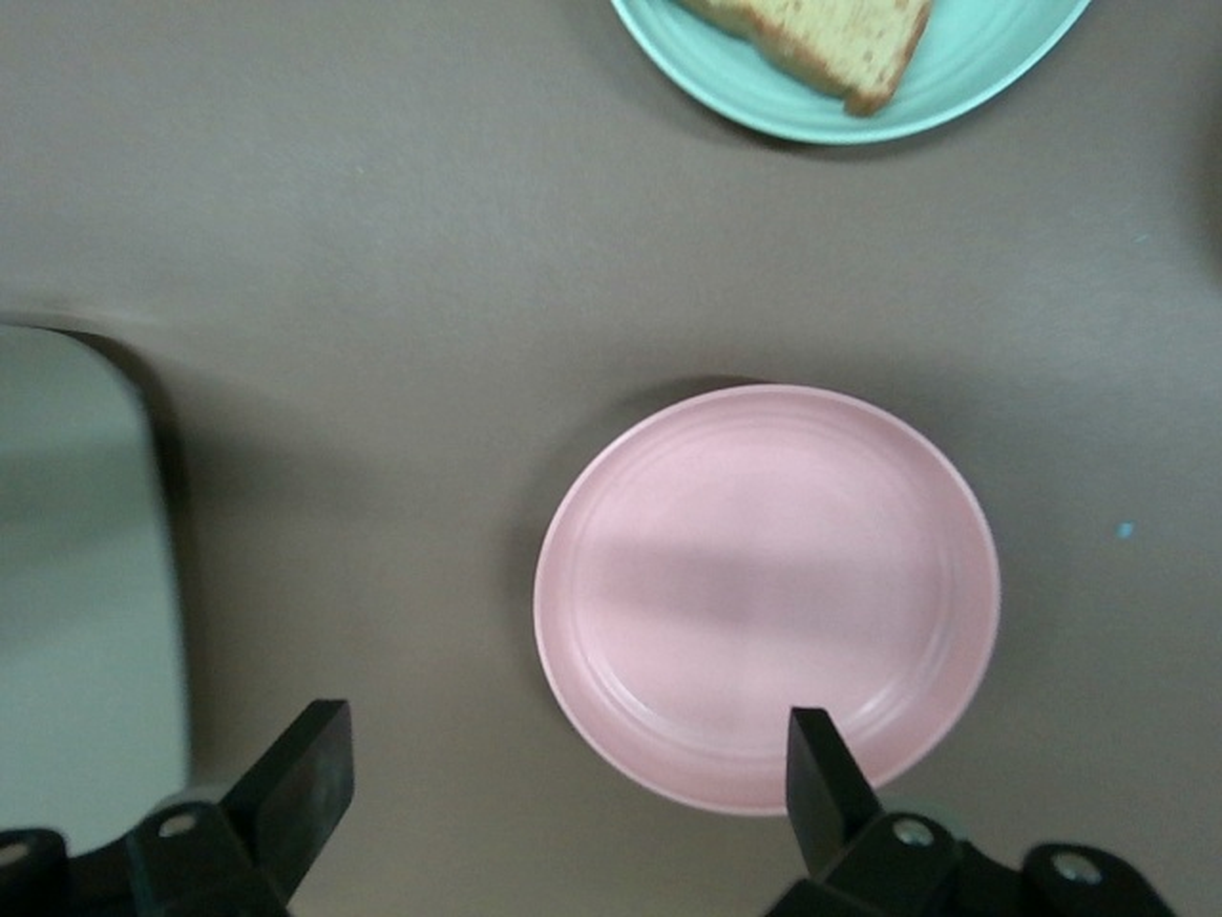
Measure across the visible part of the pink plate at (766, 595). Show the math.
Physical size: about 20.1 cm
Opposite edges: (543, 663), (990, 531)
Size in pixels = sqrt((990 - 543)^2 + (663 - 531)^2) = 466 px
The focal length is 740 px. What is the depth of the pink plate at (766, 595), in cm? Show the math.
Distance from the camera = focal length * physical size / size in pixels = 740 * 20.1 / 466 = 31.9 cm
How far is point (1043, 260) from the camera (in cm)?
30.3
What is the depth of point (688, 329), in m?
0.32
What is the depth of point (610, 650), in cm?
34.3
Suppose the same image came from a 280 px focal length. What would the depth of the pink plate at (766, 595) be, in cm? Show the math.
Distance from the camera = focal length * physical size / size in pixels = 280 * 20.1 / 466 = 12.1 cm
